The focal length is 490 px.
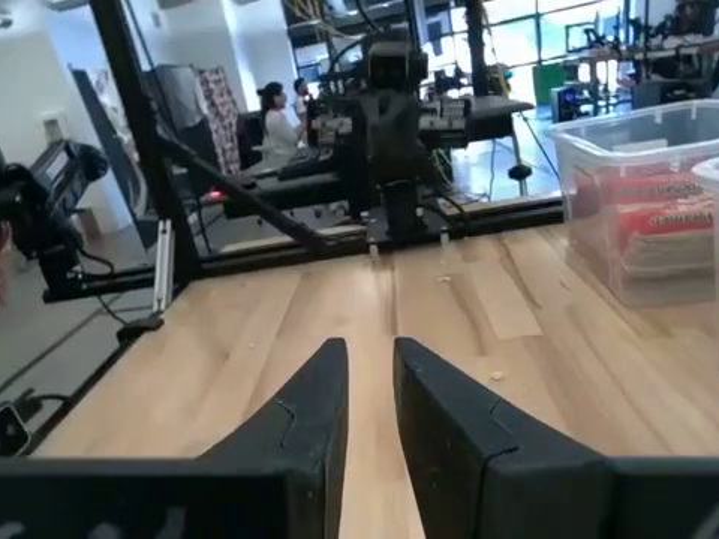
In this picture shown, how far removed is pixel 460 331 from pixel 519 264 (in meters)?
0.183

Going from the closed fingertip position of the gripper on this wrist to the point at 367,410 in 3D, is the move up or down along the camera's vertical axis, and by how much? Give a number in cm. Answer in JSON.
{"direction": "down", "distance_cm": 9.6}

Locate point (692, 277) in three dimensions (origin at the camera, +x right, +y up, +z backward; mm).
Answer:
(314, -8, -474)

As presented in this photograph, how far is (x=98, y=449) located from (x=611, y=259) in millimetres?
524

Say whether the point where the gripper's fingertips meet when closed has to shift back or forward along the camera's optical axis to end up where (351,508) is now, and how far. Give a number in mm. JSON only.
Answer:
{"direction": "forward", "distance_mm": 194}

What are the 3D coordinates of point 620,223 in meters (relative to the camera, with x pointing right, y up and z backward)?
(0.253, 0.044, -0.486)

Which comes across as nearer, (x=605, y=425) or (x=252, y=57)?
(x=605, y=425)

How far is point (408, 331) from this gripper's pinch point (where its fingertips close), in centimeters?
40.5

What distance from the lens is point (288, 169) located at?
3.963 feet

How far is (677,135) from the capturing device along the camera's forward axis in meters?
0.629

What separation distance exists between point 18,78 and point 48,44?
0.406 metres

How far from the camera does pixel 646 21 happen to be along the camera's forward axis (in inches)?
145.37

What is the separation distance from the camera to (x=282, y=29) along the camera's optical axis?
460.2 centimetres

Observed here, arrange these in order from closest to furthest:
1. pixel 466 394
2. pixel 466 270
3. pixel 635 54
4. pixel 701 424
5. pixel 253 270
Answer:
pixel 466 394, pixel 701 424, pixel 466 270, pixel 253 270, pixel 635 54

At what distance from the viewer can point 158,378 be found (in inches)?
19.99

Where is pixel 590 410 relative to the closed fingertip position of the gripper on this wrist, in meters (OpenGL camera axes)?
(0.161, -0.082, -0.246)

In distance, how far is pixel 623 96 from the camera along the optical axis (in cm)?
386.2

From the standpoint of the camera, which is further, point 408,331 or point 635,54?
point 635,54

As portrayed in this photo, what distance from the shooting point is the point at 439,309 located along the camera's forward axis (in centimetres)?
54.7

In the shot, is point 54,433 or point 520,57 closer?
point 54,433

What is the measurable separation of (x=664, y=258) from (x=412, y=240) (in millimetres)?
348

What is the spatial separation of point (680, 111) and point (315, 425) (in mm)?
718

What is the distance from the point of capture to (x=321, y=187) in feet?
3.707

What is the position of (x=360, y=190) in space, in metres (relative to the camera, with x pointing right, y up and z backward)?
(0.000, 0.172, -1.068)

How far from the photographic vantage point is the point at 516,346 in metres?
0.449

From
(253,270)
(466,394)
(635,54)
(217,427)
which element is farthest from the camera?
(635,54)

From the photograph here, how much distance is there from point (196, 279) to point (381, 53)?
478 mm
